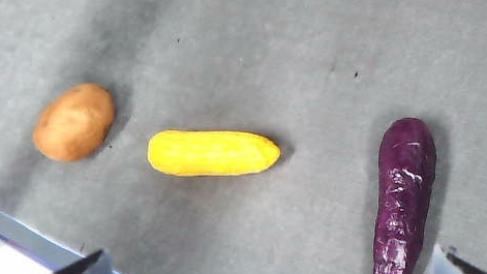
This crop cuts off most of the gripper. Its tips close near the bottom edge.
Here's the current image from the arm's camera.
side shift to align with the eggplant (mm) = right 92
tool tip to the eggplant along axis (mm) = 191
